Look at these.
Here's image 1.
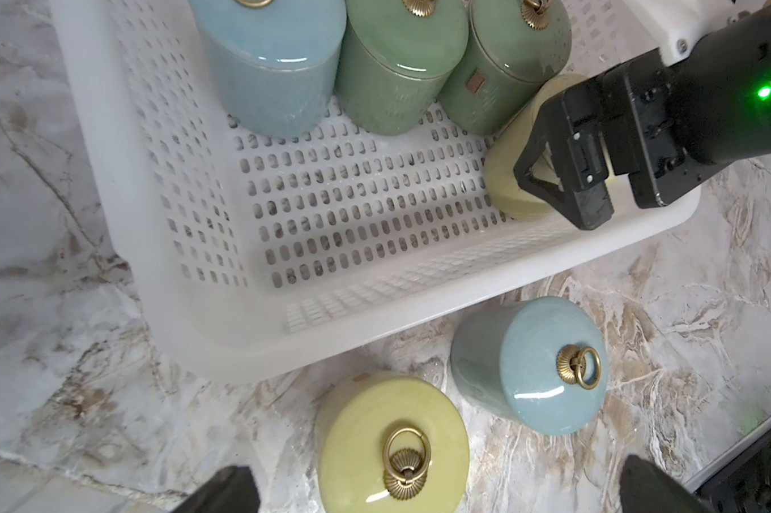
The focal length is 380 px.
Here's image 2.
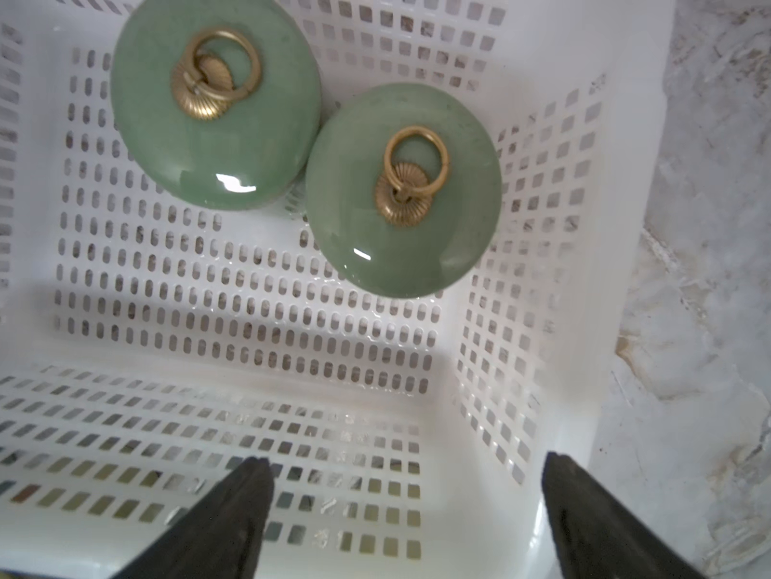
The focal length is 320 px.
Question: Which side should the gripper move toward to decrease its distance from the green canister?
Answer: left

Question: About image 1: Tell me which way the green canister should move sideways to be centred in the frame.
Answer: left

